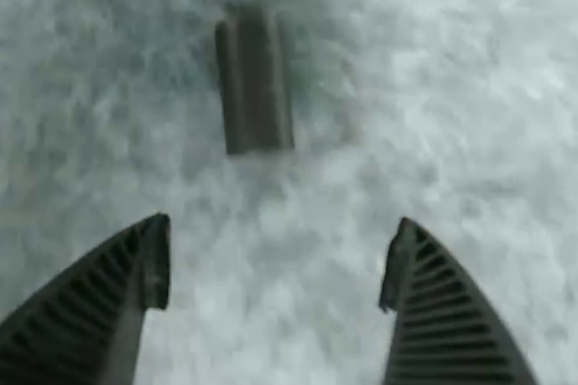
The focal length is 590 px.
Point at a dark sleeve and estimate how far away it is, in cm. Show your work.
Position in the image: (254, 82)
Edges: (219, 81), (285, 75)
Span in pixels = √((285 - 219)² + (81 - 75)²) = 66 px
Real span ≈ 1.7 cm
Depth = focal length · real span / span in pixels = 590 · 1.7 / 66 = 15.2 cm
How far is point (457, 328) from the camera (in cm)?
9.3
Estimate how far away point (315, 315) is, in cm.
15.7
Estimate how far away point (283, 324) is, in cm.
15.6
